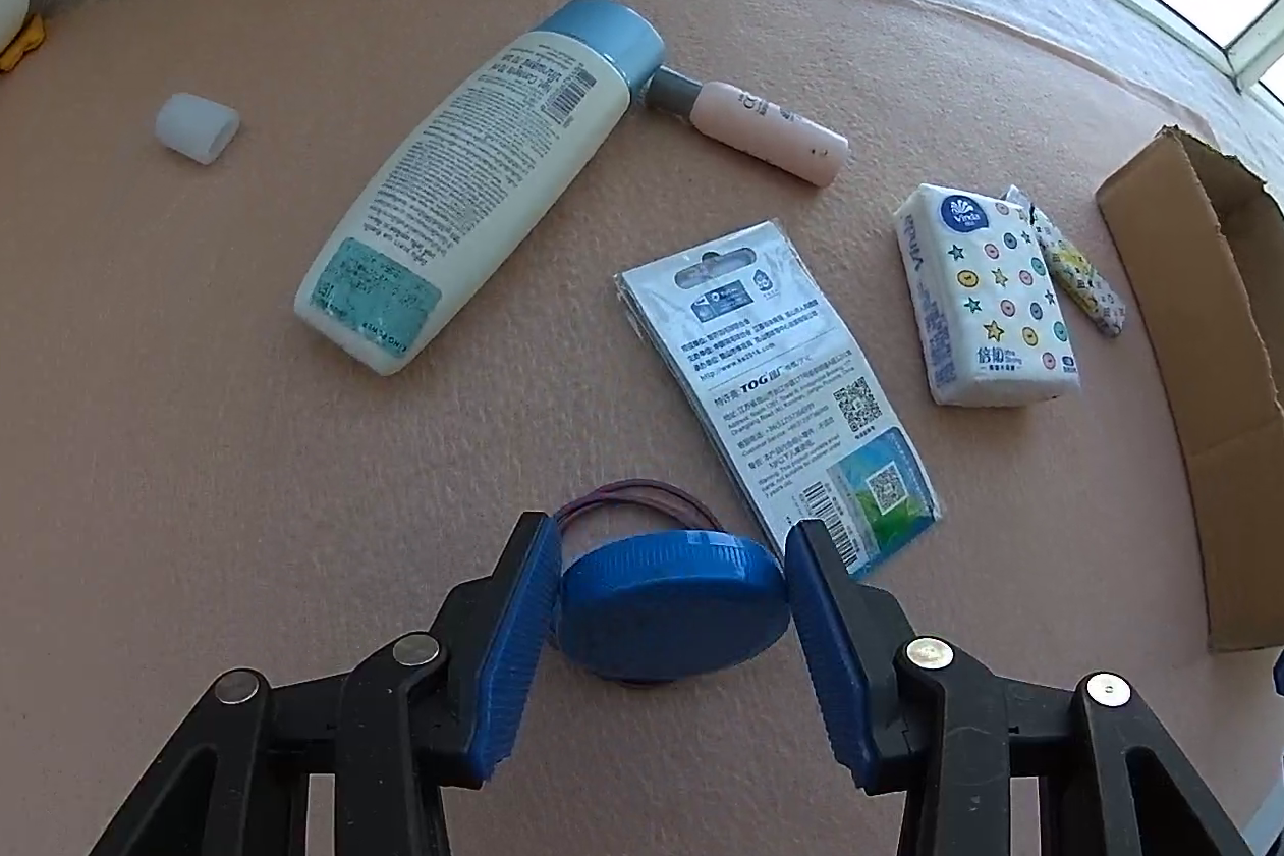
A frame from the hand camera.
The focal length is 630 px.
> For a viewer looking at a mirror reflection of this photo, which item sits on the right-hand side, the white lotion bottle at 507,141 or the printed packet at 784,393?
The white lotion bottle
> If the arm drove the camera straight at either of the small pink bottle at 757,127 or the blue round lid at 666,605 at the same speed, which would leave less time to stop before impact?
The blue round lid
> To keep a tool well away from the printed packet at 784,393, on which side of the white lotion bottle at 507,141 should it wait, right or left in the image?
Left
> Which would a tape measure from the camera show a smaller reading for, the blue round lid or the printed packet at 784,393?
The blue round lid
